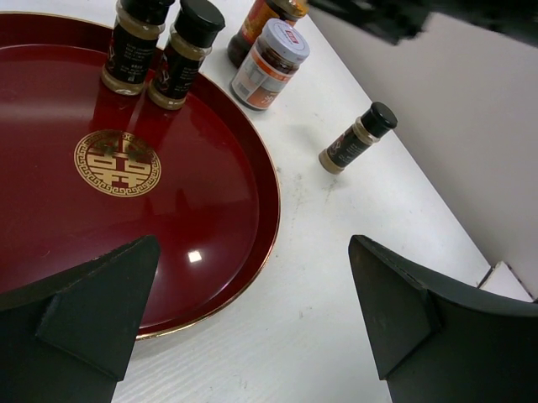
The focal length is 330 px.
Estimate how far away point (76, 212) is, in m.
0.240
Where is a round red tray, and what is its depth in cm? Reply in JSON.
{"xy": [105, 170], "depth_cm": 26.9}
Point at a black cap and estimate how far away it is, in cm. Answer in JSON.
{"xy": [378, 119], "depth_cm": 38.6}
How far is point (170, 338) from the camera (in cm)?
23.3
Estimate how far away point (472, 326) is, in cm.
6.2
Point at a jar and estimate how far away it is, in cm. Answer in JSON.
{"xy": [279, 50], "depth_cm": 36.5}
